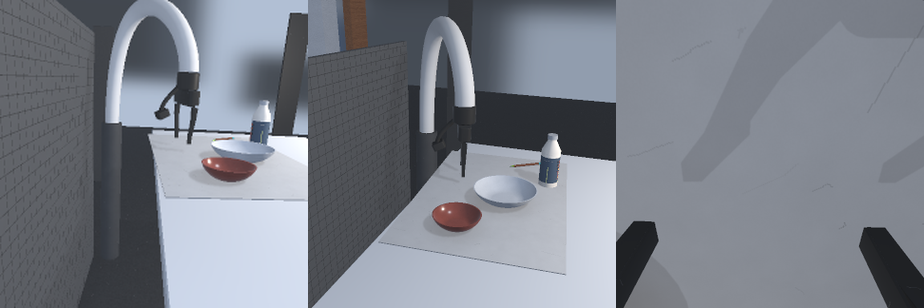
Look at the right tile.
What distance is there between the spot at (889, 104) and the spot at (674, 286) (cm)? Best guess: 15.6 centimeters.
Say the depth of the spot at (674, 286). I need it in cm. Maybe 14.4 centimeters.
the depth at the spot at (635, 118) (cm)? 9.9 centimeters.
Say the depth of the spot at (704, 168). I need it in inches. It's 4.4 inches away.
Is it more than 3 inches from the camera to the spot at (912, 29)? Yep.
